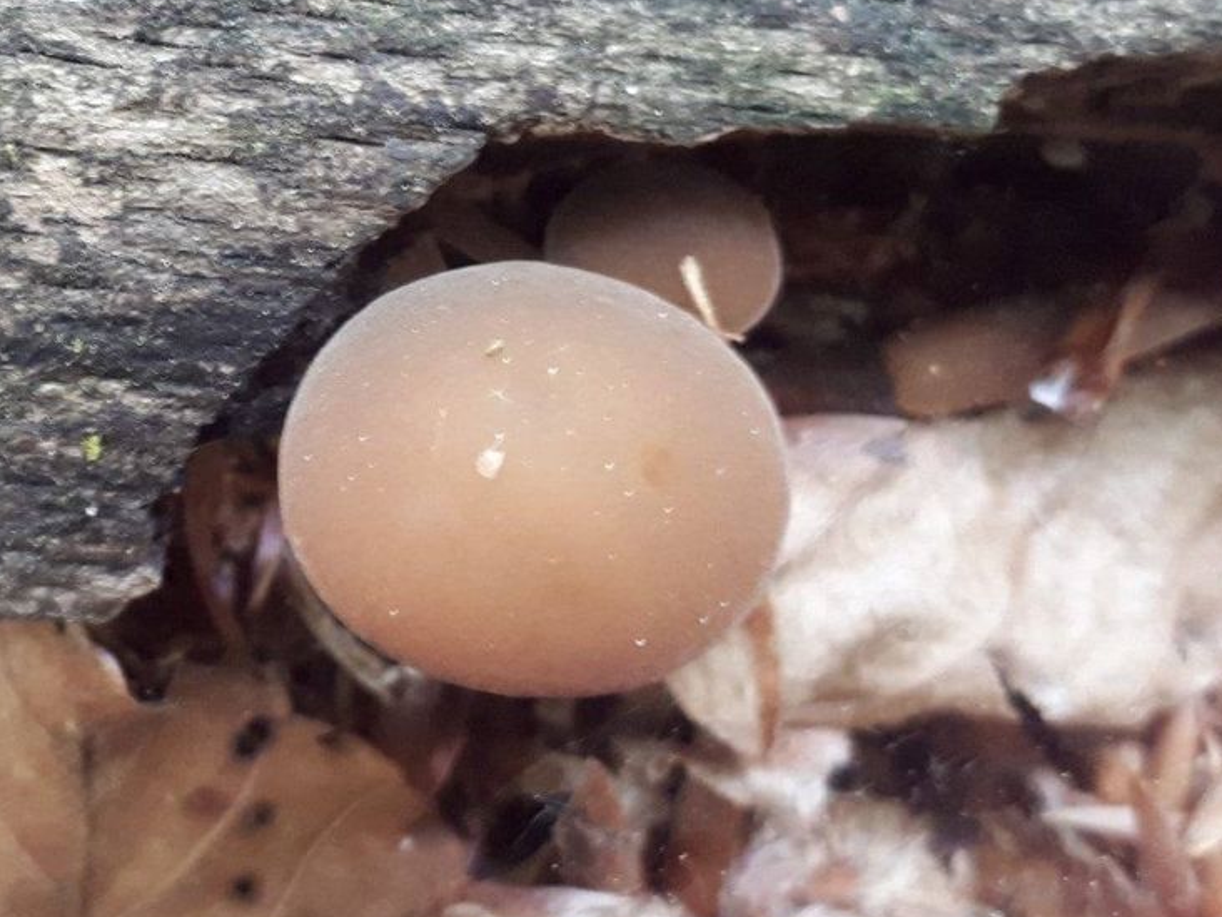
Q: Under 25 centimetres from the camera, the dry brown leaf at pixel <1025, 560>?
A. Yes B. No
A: A
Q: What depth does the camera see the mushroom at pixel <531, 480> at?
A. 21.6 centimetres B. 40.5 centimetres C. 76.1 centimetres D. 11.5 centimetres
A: D
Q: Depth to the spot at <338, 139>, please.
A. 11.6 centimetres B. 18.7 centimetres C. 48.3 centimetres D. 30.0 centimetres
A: A
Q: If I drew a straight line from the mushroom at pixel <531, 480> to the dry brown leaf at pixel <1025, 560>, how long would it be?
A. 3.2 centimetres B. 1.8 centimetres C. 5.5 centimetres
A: C
